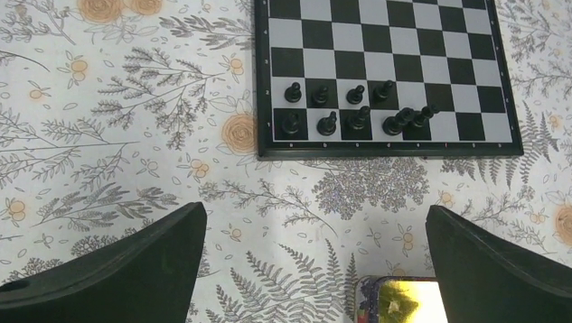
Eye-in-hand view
(1) What's the camera depth reading for the spot at pixel (419, 245)? [inches]
Solution: 14.5 in
(2) Camera distance of the spot at pixel (33, 192)? [inches]
Solution: 13.2 in
(3) what depth is the spot at pixel (158, 0) at
[inches]
Solution: 15.5 in
(4) How far does the camera sit from the spot at pixel (127, 12)? [inches]
Solution: 15.2 in
(5) Estimate the camera's range to the spot at pixel (370, 4). [inches]
Solution: 16.1 in
(6) What distance separates the spot at pixel (389, 25) from the camera? [inches]
Solution: 15.9 in
(7) Can you tell how far the spot at pixel (485, 159) is from the camera? [inches]
Solution: 15.8 in
